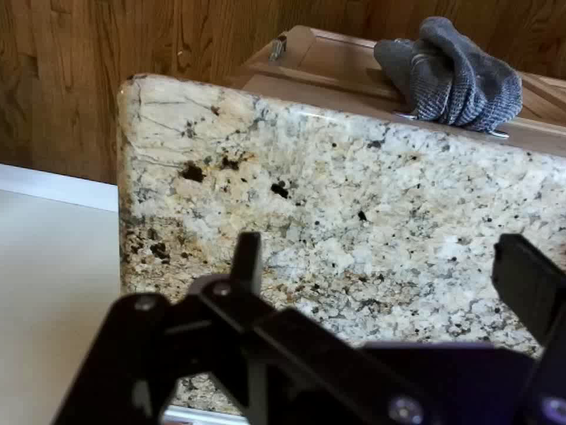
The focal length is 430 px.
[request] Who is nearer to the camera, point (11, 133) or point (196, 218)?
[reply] point (196, 218)
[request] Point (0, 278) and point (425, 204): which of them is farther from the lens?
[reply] point (0, 278)
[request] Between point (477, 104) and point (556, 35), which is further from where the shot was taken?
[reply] point (556, 35)
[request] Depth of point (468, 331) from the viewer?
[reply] about 43.5 cm
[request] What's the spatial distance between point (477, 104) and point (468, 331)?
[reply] about 23.3 cm
